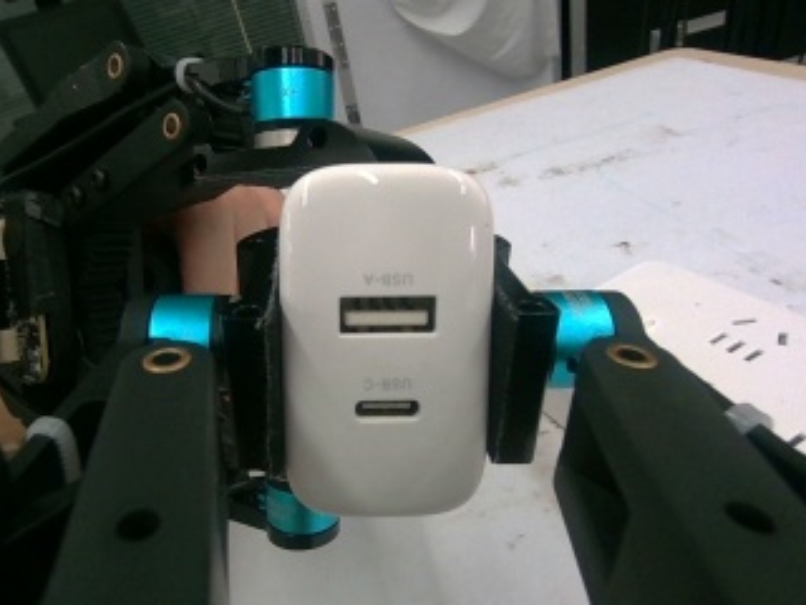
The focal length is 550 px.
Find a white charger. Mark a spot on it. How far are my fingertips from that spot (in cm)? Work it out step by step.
Where the fingertips would meet: at (367, 333), depth ≈ 11.2 cm
White charger: at (386, 341), depth ≈ 8.5 cm
Ahead = object depth - fingertip depth = 8.5 - 11.2 = -2.7 cm
Right of the fingertips ≈ 0.1 cm
Down from the fingertips ≈ 0.0 cm
Straight-line distance = sqrt(ahead^2 + right^2 + down^2) = sqrt((-2.7)^2 + 0.1^2 + 0.0^2) = 2.7 cm
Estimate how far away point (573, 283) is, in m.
0.302
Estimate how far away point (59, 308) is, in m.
0.134
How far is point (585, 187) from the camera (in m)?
0.388
